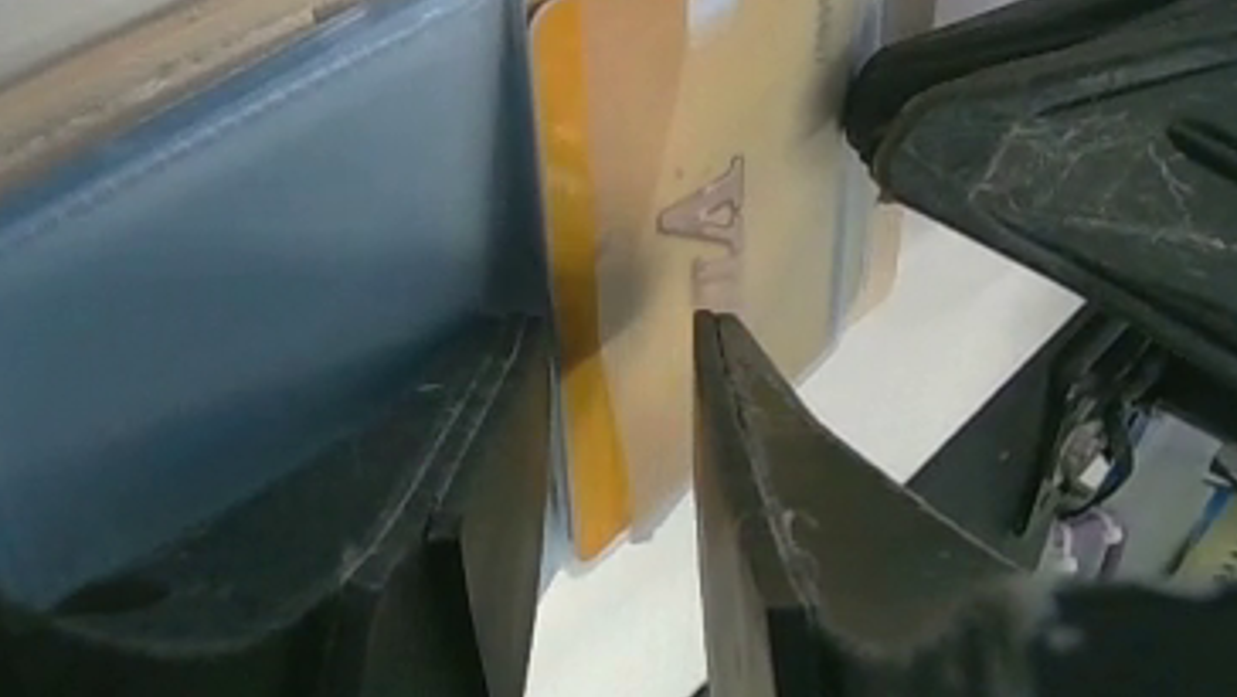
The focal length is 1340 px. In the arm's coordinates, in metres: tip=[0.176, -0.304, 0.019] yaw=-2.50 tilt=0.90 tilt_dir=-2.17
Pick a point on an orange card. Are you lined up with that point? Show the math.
Orange card: pixel (705, 141)
Going straight down, the gripper lands at: (578, 301)
Error right in the picture ≈ 0.022 m
Error up in the picture ≈ 0.011 m
Picture right, in the arm's axes = (cos(yaw), sin(yaw)) = (cos(-2.50), sin(-2.50)) = (-0.801, -0.598)
Picture up, in the arm's axes = (-sin(yaw), cos(yaw)) = (0.598, -0.801)
Move = error right × picture right + error up × picture up = 0.022 × (-0.801, -0.598) + 0.011 × (0.598, -0.801) = (-0.011, -0.022) m
New position = tip + move = (0.176, -0.304) + (-0.011, -0.022) = (0.165, -0.326) m
Distance to move = √((-0.011)² + (-0.022)²) = 0.025 m
Lined up (within 0.02 m)? 0.025 ≥ 0.02, so no
